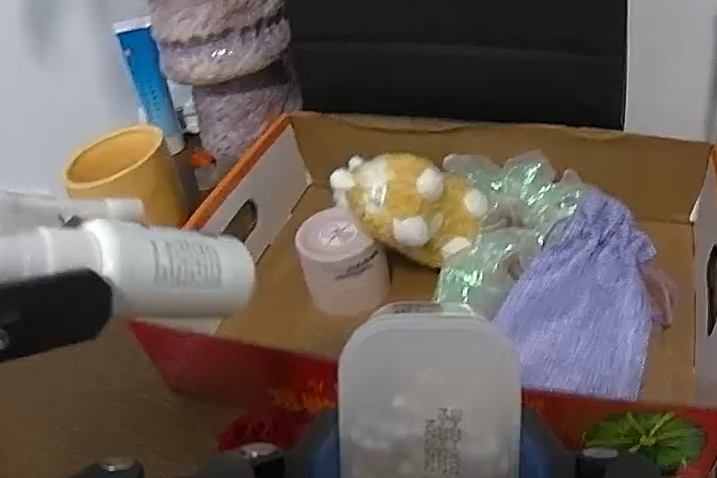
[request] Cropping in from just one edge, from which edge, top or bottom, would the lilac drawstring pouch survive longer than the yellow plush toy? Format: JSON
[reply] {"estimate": "top"}
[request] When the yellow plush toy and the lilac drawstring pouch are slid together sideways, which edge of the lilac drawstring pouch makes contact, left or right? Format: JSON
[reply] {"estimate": "left"}
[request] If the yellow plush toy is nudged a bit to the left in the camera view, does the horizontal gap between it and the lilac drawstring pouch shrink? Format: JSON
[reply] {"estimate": "no"}
